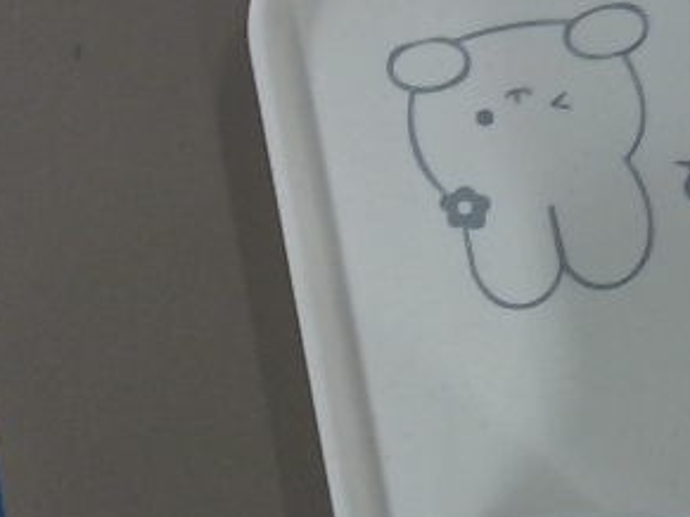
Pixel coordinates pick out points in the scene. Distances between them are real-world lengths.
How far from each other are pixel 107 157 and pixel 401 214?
67 millimetres

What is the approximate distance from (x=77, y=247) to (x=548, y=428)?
111 millimetres

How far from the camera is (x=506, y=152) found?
24.6cm

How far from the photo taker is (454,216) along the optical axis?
0.803ft

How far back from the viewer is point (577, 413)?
0.241 metres

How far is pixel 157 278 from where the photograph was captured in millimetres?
245

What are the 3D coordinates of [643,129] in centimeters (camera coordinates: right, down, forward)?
(6.8, -2.9, 24.7)

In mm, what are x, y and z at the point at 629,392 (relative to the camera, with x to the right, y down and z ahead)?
(62, 29, 242)

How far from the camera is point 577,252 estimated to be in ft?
0.802

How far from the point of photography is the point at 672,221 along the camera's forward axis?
0.806ft

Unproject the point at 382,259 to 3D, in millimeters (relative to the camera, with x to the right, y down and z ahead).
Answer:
(8, 0, 244)

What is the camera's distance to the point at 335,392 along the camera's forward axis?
0.786 feet

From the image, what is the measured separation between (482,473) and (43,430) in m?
0.095

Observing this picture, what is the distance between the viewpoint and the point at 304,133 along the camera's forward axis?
0.804 feet

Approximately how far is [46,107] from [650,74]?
137 mm

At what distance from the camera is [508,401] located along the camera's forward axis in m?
0.241
